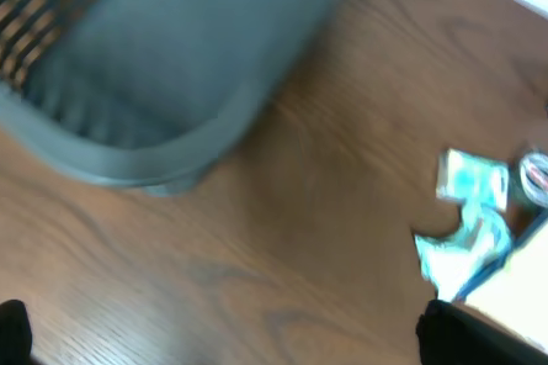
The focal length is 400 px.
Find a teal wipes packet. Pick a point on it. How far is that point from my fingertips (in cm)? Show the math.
Where the fingertips would meet: pixel (217, 325), depth ≈ 9.5 cm
Teal wipes packet: pixel (471, 175), depth ≈ 46.5 cm
Ahead = object depth - fingertip depth = 46.5 - 9.5 = 37.0 cm
Right of the fingertips ≈ 29.3 cm
Down from the fingertips ≈ -4.3 cm
Distance = sqrt(ahead^2 + right^2 + down^2) = sqrt(37.0^2 + 29.3^2 + (-4.3)^2) = 47.4 cm
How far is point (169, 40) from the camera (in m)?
0.493
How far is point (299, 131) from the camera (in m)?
0.501
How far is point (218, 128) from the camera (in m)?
0.199
